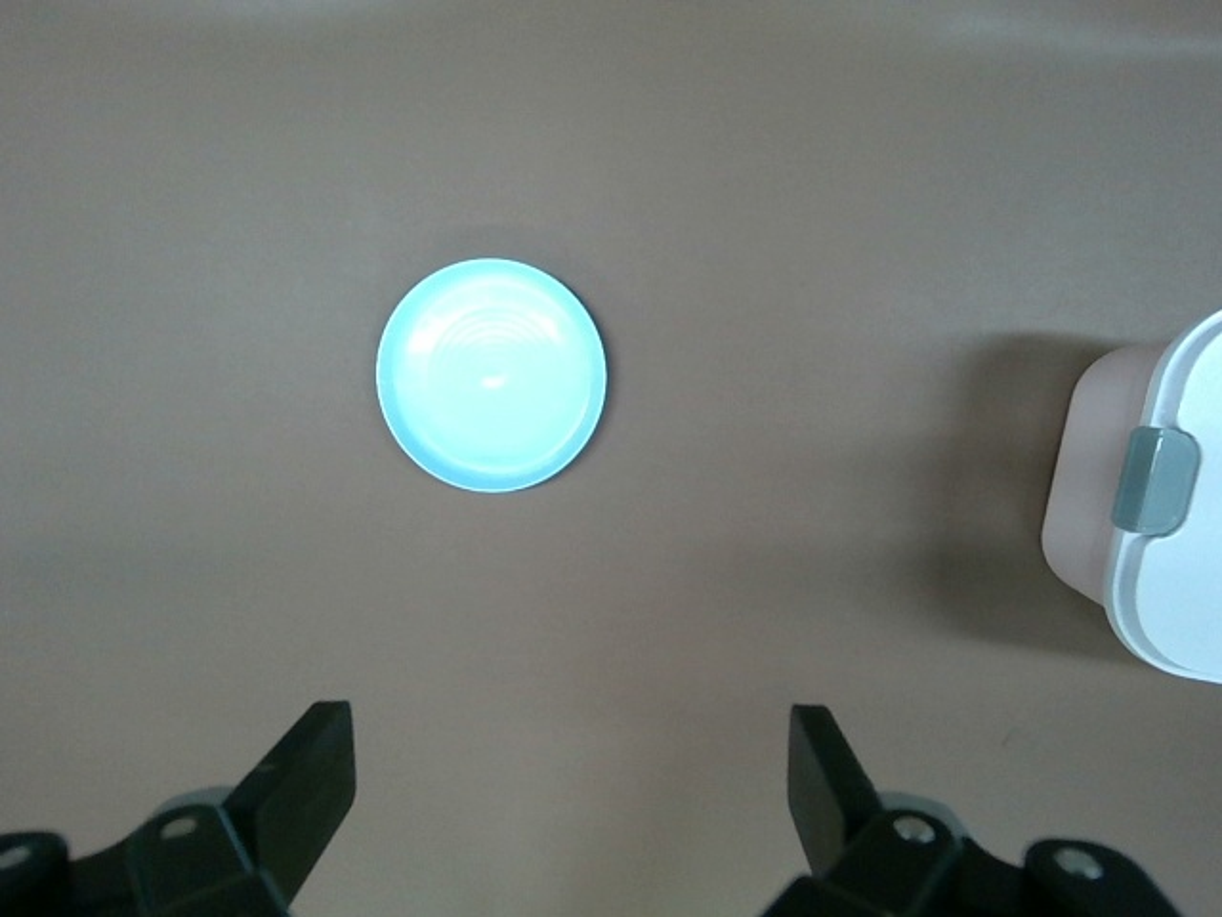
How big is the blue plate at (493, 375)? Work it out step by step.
Actual size ~ 18.7 cm
Edge pixels: (491, 258), (491, 491)
Size in the image = 491 - 258 = 233 px
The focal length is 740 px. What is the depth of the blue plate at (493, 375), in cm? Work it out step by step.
Distance = focal length * actual size / size in the image = 740 * 18.7 / 233 = 59.4 cm
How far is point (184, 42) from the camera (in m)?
0.586
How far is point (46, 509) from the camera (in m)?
0.637
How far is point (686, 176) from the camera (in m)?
0.585
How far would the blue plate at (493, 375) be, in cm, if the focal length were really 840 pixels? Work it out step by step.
Distance = focal length * actual size / size in the image = 840 * 18.7 / 233 = 67.4 cm
